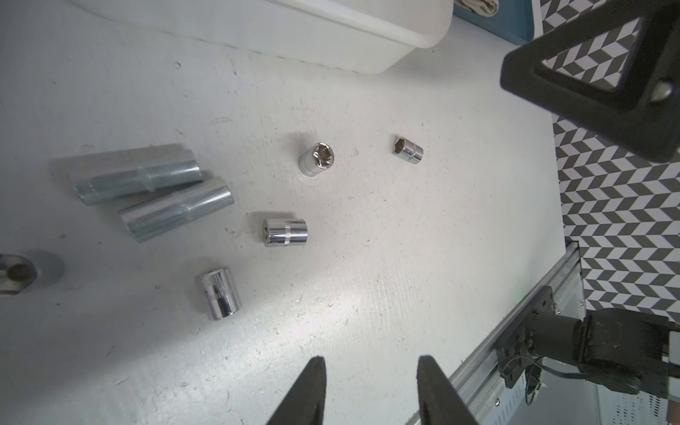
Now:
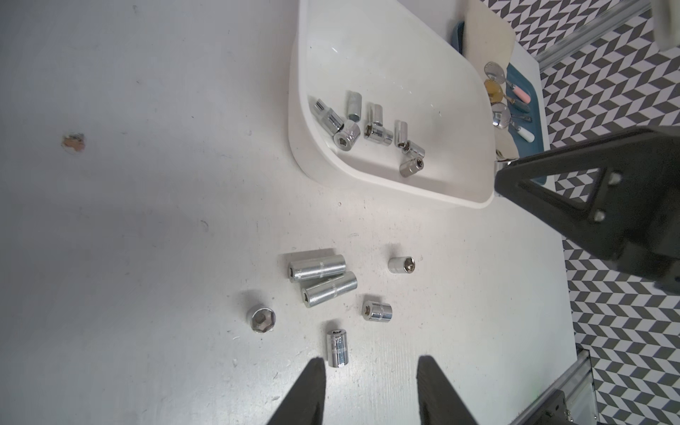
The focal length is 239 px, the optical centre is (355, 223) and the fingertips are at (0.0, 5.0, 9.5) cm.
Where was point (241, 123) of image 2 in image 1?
out of view
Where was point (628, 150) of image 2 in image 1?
out of view
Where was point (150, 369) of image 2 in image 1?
out of view
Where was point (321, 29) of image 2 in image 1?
out of view
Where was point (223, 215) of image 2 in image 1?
out of view
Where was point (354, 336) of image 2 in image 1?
[257, 273]
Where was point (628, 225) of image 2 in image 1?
out of view
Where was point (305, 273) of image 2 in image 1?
[104, 184]
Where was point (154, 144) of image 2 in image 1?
out of view
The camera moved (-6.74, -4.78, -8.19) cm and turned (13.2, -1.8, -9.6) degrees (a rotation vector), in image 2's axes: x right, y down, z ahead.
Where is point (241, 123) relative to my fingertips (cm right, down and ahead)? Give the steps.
Same point in image 1: out of view, so can't triangulate
Depth by eye ≈ 19.4 cm
Right of the camera ≈ -9.3 cm
Down from the camera ≈ -7.6 cm
From the fingertips = (right, down, depth) - fingertips = (-9.3, -7.6, 19.4) - (0.0, 5.0, 9.5) = (-9.3, -12.6, 9.9) cm
If I closed now, would that point be between the fingertips? no
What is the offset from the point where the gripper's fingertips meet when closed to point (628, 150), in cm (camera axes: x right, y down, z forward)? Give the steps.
Same point in image 1: out of view, so can't triangulate
Depth by eye ≈ 12.5 cm
Right of the camera = (x - centre x) * depth / focal length = (628 - 355) * 12.5 / 239 = 14.3 cm
Down from the camera = (y - centre y) * depth / focal length = (150 - 223) * 12.5 / 239 = -3.8 cm
From the fingertips = (right, down, depth) - fingertips = (14.3, -3.8, 12.5) - (0.0, 5.0, 9.5) = (14.3, -8.8, 3.0) cm
If I closed now, would that point be between the fingertips? no
